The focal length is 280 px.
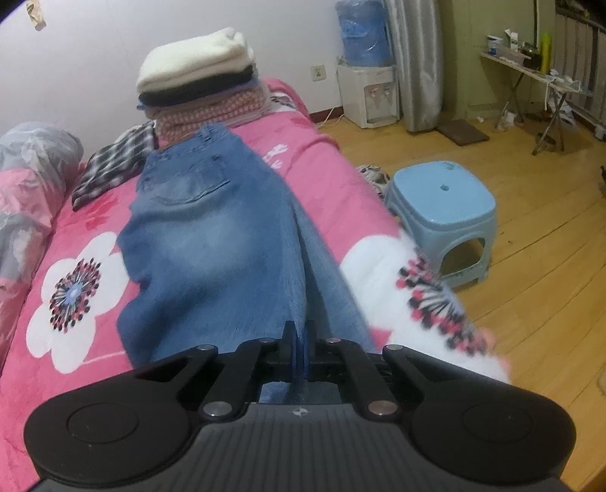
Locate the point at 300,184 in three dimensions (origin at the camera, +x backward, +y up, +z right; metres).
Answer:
(-0.342, 0.091, 0.000)

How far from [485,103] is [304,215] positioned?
1708 mm

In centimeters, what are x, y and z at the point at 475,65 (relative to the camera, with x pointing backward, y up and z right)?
(-106.6, 106.6, 95.9)

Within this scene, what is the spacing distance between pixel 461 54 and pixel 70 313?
5.935 feet

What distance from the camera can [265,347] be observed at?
0.099 metres

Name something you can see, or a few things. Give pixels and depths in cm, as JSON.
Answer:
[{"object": "pink flowered blanket", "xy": [76, 341], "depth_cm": 25.9}]

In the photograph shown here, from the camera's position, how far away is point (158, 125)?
48.1 centimetres

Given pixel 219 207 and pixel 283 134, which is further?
pixel 283 134

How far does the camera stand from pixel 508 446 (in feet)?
0.115

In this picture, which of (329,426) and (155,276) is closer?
(329,426)

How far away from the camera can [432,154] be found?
3.794 feet

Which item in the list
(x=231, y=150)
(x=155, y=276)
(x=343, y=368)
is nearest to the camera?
(x=343, y=368)

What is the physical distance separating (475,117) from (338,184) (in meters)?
1.606

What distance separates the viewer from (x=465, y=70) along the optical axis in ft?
3.607

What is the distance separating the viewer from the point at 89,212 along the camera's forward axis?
1.505 feet

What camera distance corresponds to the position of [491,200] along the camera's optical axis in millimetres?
576

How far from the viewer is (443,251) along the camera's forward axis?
60.4 centimetres

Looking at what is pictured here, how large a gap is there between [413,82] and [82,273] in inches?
57.41
